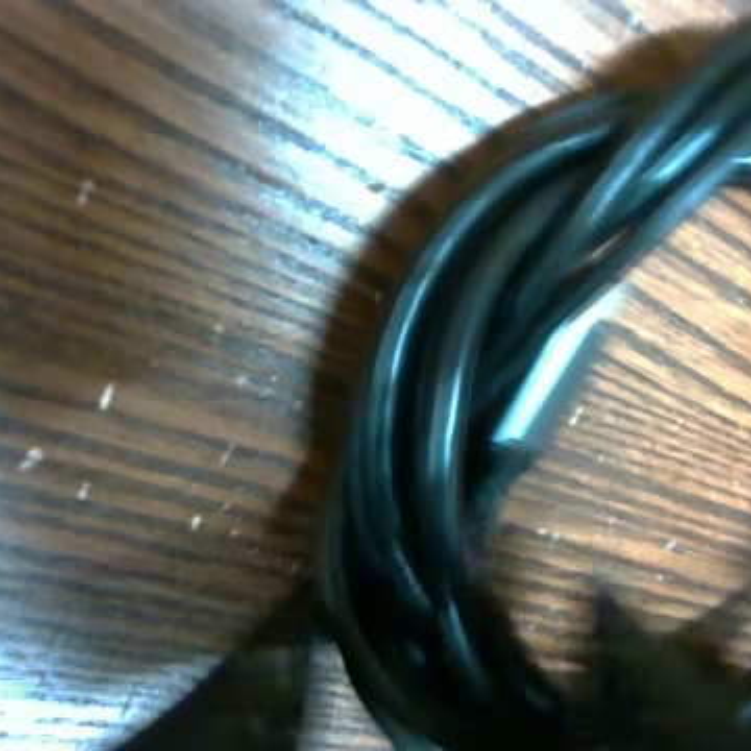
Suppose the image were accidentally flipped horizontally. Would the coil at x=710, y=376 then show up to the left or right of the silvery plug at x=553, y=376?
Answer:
left
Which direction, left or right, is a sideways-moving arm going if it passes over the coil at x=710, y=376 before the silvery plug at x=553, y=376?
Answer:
left
